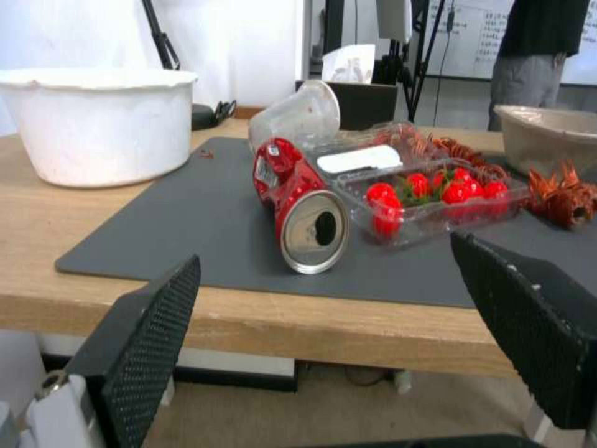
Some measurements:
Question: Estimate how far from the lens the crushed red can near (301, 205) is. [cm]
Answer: 21.6

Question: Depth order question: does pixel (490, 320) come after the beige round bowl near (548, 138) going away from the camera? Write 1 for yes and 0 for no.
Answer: 0

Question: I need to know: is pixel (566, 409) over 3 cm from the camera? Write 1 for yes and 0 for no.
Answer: 1

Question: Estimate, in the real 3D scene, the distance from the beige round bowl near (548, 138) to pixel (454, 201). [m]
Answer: 0.233

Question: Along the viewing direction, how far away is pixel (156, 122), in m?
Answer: 0.361

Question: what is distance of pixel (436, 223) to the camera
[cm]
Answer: 28.3

